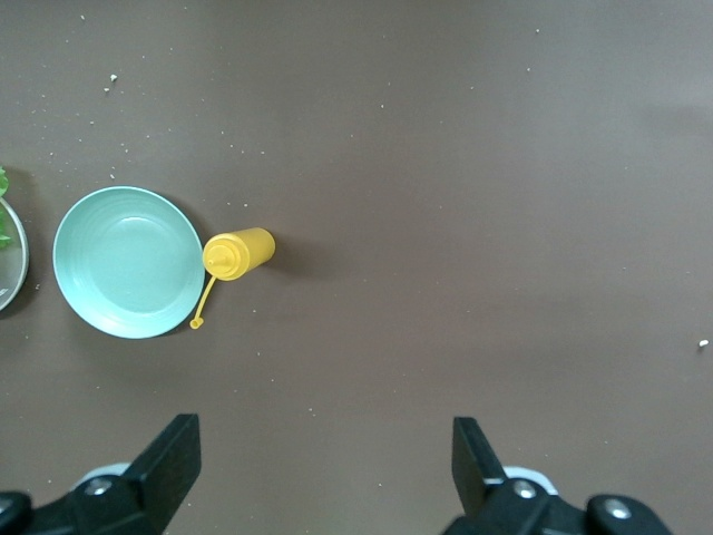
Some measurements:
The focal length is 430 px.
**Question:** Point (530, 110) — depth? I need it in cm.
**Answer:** around 53.6 cm

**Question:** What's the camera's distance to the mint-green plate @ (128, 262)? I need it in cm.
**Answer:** around 57.0 cm

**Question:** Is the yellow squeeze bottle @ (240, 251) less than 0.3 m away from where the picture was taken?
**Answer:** no

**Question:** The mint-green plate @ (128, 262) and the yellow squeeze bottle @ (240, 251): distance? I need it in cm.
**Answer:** around 23.9 cm

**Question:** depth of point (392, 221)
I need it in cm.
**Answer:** around 55.9 cm

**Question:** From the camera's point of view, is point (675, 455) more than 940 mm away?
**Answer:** no

